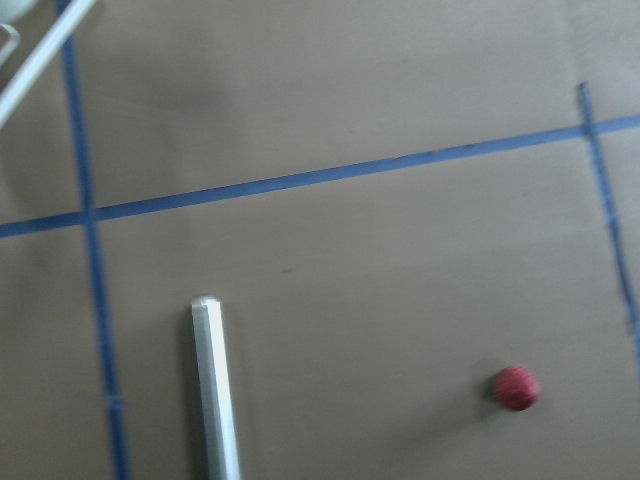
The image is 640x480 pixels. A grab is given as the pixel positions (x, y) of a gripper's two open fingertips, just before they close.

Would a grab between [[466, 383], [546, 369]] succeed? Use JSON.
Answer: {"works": true}

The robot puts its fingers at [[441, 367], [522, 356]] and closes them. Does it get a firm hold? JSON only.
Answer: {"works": false, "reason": "slips"}

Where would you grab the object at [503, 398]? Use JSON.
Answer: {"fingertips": [[497, 420], [519, 353]]}

